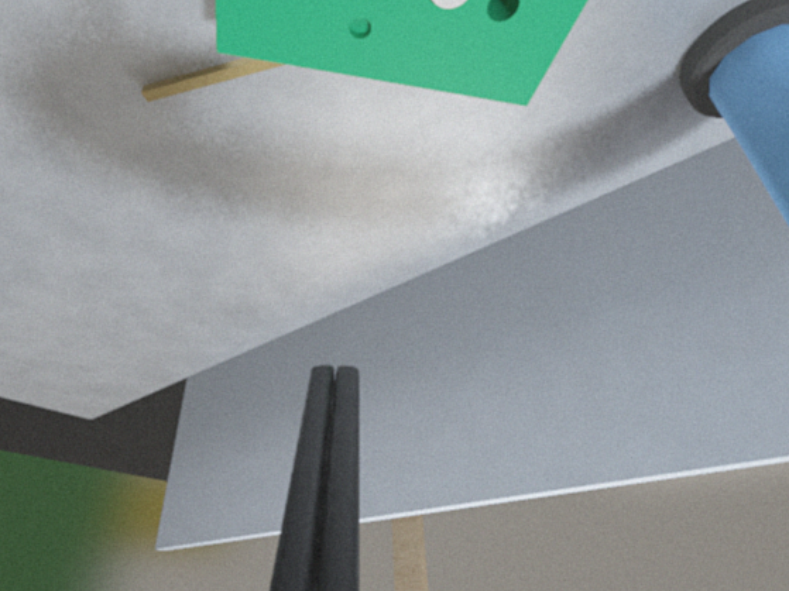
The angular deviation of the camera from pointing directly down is 59 degrees.
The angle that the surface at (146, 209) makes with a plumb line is 90 degrees.
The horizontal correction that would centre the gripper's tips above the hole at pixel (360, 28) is 3 centimetres.
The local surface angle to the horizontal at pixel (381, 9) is 0 degrees.
